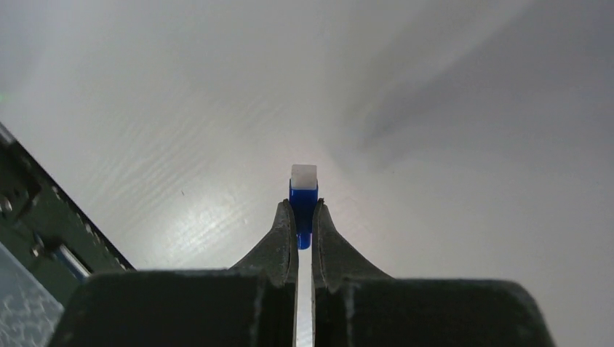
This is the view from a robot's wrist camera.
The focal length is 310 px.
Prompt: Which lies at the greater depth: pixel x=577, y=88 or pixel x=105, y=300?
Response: pixel x=577, y=88

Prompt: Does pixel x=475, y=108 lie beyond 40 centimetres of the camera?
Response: no

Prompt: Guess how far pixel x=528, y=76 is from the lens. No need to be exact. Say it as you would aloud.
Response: fourteen centimetres

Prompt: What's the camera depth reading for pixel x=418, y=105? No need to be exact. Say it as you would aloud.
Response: fifteen centimetres

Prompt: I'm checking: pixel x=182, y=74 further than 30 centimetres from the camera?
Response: no

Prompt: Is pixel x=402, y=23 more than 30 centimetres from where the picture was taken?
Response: no

